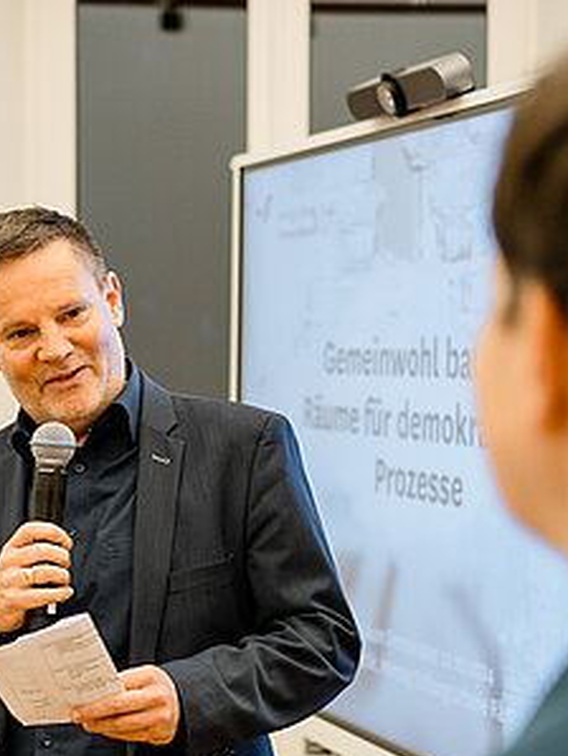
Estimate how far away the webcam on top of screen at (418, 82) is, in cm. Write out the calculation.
Edges: (347, 108), (474, 72)
Physical span ≈ 23.1 cm
Span in the image = sqrt((474 - 347)^2 + (108 - 72)^2) = 132 px
Focal length ≈ 1500 px
Depth = focal length * physical span / span in the image = 1500 * 23.1 / 132 = 262.5 cm
